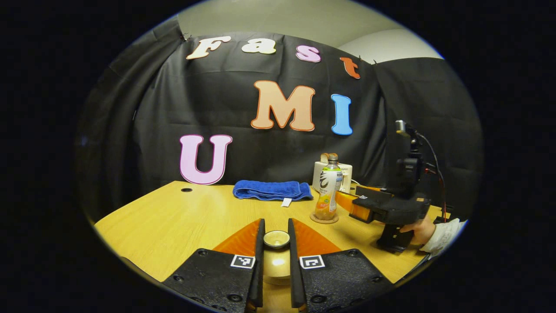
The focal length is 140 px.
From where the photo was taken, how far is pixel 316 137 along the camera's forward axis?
0.735 m

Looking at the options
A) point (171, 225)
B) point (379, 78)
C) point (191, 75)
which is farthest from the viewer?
point (379, 78)

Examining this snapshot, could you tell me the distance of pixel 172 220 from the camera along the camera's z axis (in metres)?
0.239

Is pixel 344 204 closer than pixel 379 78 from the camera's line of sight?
Yes

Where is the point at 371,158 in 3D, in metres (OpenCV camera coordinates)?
(0.598, 0.002, 0.743)

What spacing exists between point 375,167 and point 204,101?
1.131 m

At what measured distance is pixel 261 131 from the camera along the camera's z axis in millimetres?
696

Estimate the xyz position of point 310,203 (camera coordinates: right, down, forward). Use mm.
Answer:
(118, 183, 465)

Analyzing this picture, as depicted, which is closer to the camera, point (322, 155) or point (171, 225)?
point (171, 225)

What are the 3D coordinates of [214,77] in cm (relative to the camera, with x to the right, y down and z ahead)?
(-36.7, -54.3, 62.4)

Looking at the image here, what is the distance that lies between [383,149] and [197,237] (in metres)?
1.050

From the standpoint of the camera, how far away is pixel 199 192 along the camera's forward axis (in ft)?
1.629

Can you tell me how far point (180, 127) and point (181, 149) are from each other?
143 mm

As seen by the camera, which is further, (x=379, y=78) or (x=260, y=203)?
(x=379, y=78)

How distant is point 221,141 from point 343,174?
0.589 m

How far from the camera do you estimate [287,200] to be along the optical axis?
47.2 cm

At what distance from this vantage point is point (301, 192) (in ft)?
1.879

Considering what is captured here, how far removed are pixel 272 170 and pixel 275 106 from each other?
38.6cm

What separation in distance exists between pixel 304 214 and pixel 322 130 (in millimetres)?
543

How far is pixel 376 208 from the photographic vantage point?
150mm

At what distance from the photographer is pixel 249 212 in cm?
37.2

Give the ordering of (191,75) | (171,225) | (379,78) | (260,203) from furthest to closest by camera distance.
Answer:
1. (379,78)
2. (191,75)
3. (260,203)
4. (171,225)

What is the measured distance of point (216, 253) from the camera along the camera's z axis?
0.218 ft
